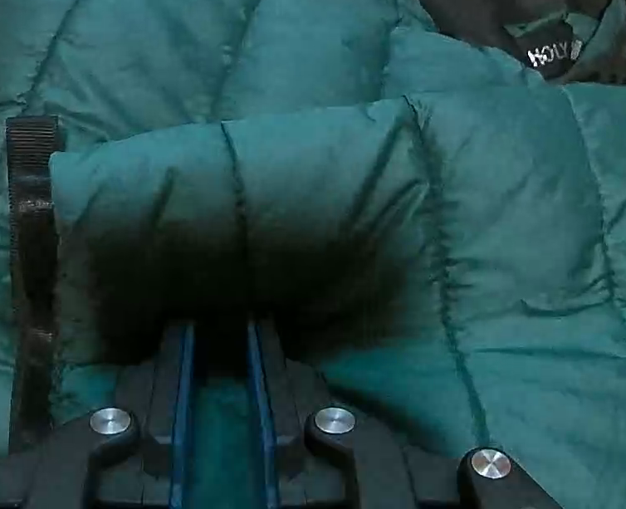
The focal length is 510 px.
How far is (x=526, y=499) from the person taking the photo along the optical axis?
67 millimetres

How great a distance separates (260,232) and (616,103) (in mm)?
143

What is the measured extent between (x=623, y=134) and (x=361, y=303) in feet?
0.378

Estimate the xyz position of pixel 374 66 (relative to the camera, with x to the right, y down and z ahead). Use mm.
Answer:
(21, -57, 151)

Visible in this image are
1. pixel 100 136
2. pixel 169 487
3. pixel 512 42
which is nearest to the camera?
pixel 169 487

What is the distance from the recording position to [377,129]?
0.392ft

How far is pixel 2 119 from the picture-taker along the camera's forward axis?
11.5cm

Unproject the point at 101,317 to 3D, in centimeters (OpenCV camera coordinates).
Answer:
(-4.6, 1.5, 10.6)

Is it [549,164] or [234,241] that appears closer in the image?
[234,241]

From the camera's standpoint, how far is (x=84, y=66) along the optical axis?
0.121 m

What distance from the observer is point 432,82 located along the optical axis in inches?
5.94

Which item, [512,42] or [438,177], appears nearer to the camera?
[438,177]

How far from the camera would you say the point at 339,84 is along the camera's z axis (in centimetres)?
14.2

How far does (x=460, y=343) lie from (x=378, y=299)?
25mm

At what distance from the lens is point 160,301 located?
108 mm

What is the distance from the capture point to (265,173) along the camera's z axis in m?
0.109

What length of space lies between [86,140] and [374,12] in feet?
0.363

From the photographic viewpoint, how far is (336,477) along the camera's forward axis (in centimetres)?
7.5

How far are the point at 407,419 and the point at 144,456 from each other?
0.193 ft

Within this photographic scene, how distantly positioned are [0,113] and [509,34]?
20.3 cm

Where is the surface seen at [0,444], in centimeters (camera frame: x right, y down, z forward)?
(-6.6, 4.4, 9.2)

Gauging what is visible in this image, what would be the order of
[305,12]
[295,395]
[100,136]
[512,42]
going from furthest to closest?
[512,42] > [305,12] > [100,136] > [295,395]

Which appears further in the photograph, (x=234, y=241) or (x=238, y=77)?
(x=238, y=77)
